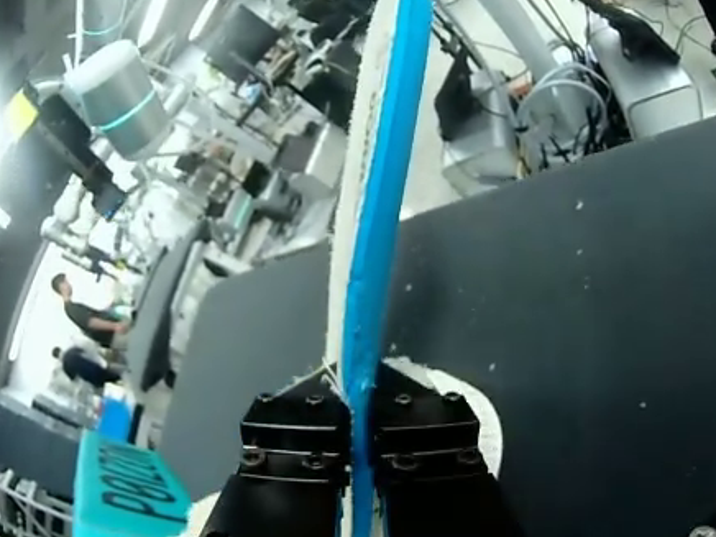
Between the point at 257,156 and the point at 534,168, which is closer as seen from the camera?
the point at 534,168

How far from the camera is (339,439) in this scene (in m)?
0.075

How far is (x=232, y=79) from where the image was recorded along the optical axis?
201.6cm

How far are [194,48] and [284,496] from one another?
19.874 feet

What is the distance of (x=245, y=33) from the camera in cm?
168.8

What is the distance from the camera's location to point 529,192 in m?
0.195

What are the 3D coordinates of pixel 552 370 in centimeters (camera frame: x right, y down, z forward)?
(9.2, 5.0, 14.2)

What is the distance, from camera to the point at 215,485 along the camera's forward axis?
0.317 m

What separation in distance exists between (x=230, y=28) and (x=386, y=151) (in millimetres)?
2275

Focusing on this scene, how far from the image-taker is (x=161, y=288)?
138.9cm

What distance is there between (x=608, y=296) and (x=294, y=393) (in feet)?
0.473

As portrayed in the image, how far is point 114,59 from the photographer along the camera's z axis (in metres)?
0.302

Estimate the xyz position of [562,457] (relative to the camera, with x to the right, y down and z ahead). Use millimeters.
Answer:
(90, 86, 118)

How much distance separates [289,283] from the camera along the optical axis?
0.388 meters

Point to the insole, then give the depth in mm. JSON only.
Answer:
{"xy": [373, 197], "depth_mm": 78}

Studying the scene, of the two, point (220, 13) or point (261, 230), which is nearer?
point (261, 230)

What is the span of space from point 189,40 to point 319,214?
4634 millimetres

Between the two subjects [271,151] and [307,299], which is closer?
[307,299]
